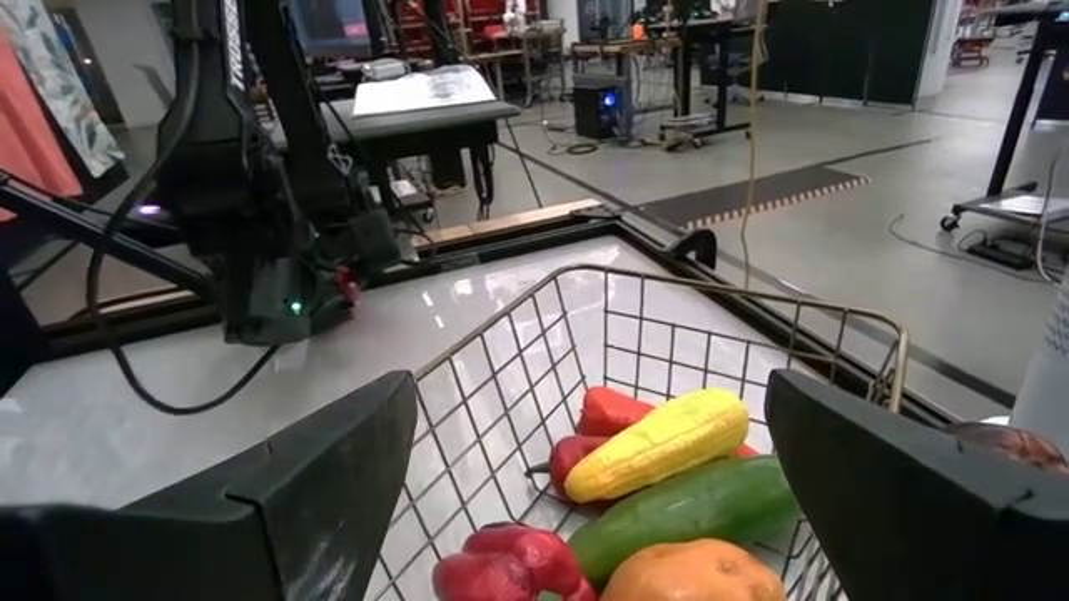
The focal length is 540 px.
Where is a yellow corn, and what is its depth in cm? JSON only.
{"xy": [658, 443], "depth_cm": 31.1}
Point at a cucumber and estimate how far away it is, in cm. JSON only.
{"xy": [702, 511], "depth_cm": 29.5}
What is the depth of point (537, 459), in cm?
39.8
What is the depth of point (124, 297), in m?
0.689
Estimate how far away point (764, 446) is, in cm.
38.9
